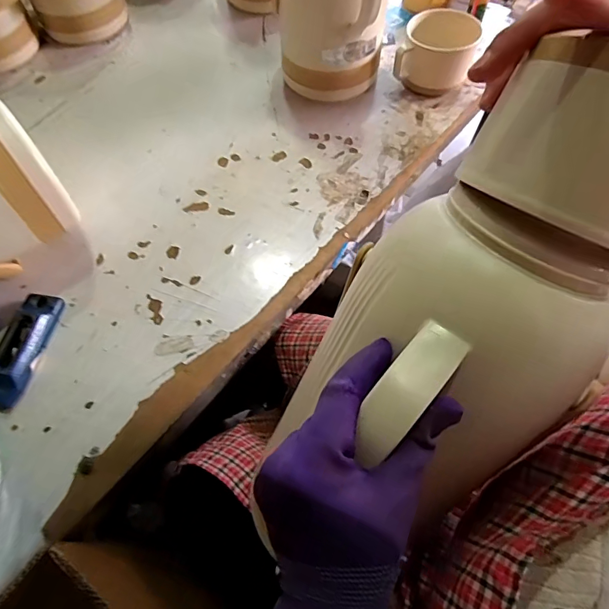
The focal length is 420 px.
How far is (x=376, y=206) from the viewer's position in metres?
0.579

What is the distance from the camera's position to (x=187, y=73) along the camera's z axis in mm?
712

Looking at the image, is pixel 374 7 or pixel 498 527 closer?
pixel 498 527

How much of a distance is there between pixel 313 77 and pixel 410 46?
0.146 metres

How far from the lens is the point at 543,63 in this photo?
196 mm

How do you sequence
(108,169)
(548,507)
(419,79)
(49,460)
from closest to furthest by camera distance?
(548,507) < (49,460) < (108,169) < (419,79)

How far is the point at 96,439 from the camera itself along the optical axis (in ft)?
1.407

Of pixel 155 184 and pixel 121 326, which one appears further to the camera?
pixel 155 184

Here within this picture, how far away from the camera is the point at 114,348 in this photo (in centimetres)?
47.5

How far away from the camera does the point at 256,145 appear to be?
0.635 meters

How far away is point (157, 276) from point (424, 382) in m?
0.402

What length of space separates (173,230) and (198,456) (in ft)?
0.948

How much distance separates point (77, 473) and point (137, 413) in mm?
77

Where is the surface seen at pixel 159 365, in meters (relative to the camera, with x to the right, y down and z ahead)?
(-0.163, 0.068, 0.467)

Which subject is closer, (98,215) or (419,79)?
(98,215)

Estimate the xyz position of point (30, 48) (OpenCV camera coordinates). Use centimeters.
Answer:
(-48.3, -45.0, 72.0)

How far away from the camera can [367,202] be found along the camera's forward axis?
0.575m

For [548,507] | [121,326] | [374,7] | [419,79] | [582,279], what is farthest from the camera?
[419,79]

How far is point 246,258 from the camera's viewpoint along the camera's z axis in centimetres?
53.6

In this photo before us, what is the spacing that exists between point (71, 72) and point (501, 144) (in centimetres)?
78.6

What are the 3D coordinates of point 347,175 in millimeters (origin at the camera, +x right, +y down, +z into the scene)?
(61, -184, 603)

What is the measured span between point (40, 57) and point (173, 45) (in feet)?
0.768

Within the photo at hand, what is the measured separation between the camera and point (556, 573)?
0.216 meters
